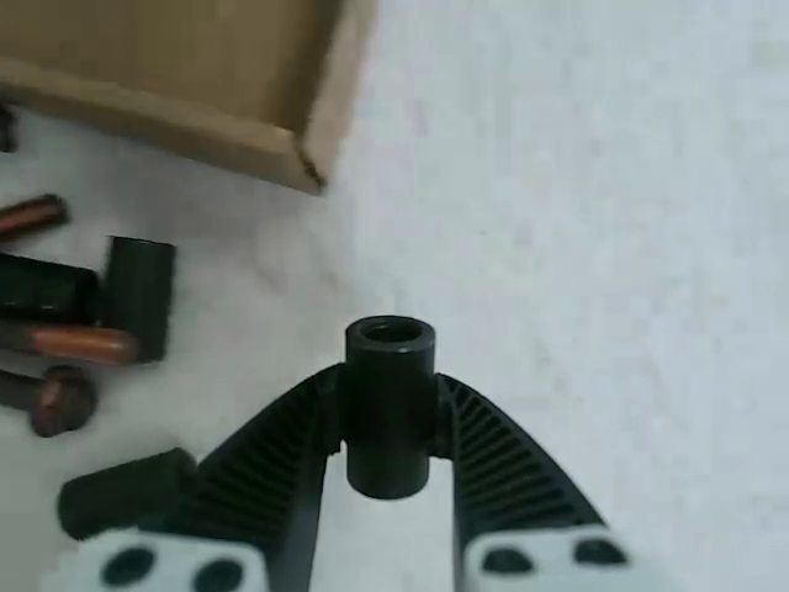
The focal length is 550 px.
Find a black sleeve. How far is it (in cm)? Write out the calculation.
Position in the image: (388, 427)
Opposite edges: (389, 316), (389, 500)
Size in pixels = 500 − 316 = 184 px
True size ≈ 4.0 cm
Depth = focal length × true size / size in pixels = 550 × 4.0 / 184 = 12.0 cm
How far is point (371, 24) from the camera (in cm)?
16.1
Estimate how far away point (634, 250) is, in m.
0.167
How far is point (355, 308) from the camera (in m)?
0.168
